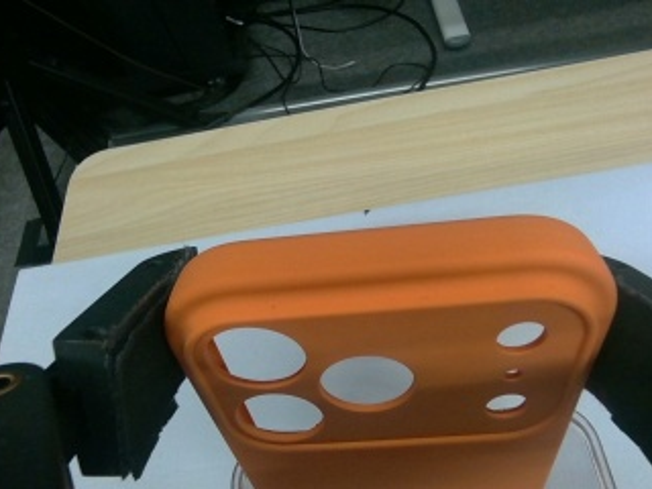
**depth from camera for the orange case at pixel x=396, y=337
(Unit: m) A rough figure will do. Leave out the unit.**
0.07

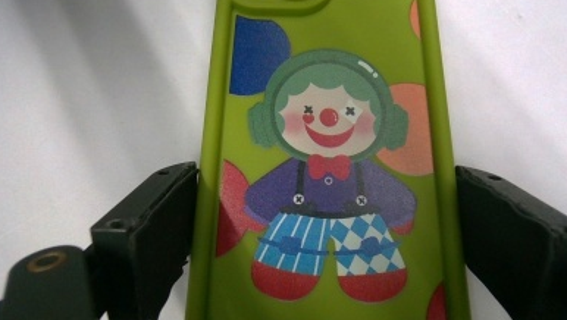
**depth from camera for the spot at x=241, y=22
(Unit: m) A rough figure will do. Leave out the unit.**
0.10

